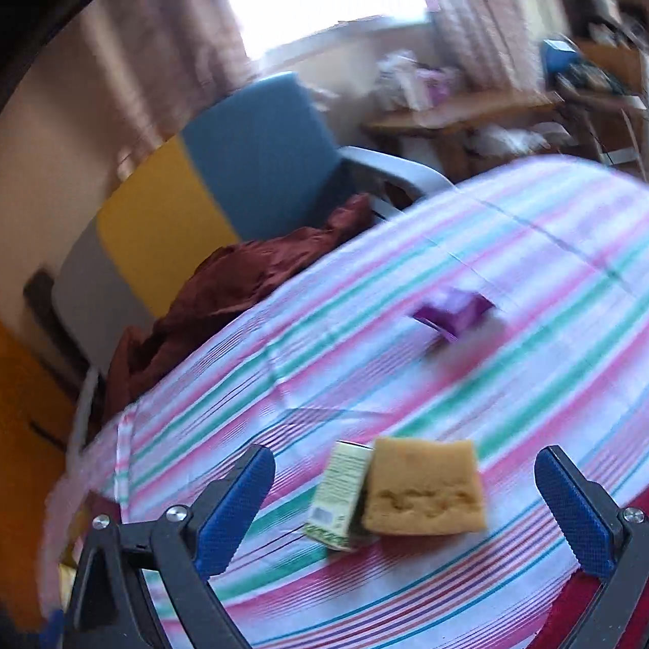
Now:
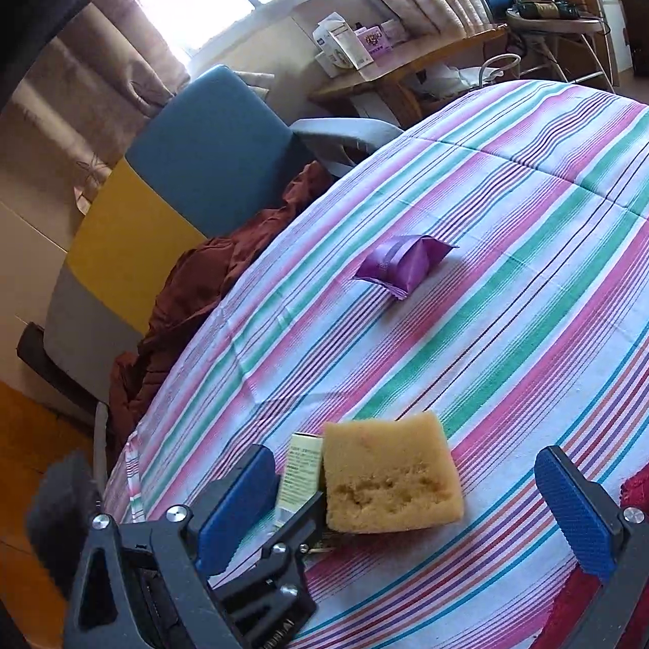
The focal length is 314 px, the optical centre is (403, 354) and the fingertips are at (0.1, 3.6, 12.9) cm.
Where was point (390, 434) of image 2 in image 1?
[435, 453]
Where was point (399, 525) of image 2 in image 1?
[433, 529]
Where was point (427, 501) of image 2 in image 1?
[460, 511]
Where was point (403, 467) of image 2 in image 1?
[443, 481]
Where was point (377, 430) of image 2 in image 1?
[424, 448]
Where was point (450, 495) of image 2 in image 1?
[479, 508]
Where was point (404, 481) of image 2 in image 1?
[444, 493]
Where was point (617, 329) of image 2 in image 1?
[622, 395]
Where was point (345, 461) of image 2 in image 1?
[391, 470]
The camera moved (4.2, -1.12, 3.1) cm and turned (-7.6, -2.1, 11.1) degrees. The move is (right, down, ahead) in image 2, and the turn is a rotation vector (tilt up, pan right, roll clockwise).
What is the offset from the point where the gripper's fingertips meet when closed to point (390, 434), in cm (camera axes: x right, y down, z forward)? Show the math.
Match in image 1: (435, 453)
Lens distortion: small
Without the rotation = (435, 453) rotated by (7.6, 2.1, -11.1) degrees = (460, 401)
Parallax in x = 460 - 390 = 70 px
Pixels from centre = 460 - 403 = 57 px
Depth = (focal length * move right - pixels from centre * move ahead) / parallax = (314 * 4.2 - 57 * 3.1) / 70 = (1318.8 - 176.7) / 70 = 1142.1 / 70 = 16.3 cm
Right of the camera = (x - centre x) * depth / focal length = (390 - 403) * 16.3 / 314 = -0.7 cm
Down from the camera = (y - centre y) * depth / focal length = (434 - 354) * 16.3 / 314 = 4.2 cm
Offset = (right, down, depth) - fingertips = (-0.7, 4.2, 16.3) - (0.1, 3.6, 12.9) = (-0.8, 0.6, 3.4) cm
Between the fingers? no
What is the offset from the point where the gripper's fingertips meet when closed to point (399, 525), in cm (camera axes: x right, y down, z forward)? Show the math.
Match in image 1: (433, 529)
Lens distortion: too large to triangulate
Estimated depth ~ 13.6 cm
Right of the camera ~ -0.2 cm
Down from the camera ~ 8.2 cm
Offset = (right, down, depth) - fingertips = (-0.2, 8.2, 13.6) - (0.1, 3.6, 12.9) = (-0.3, 4.6, 0.7) cm
Between the fingers? no
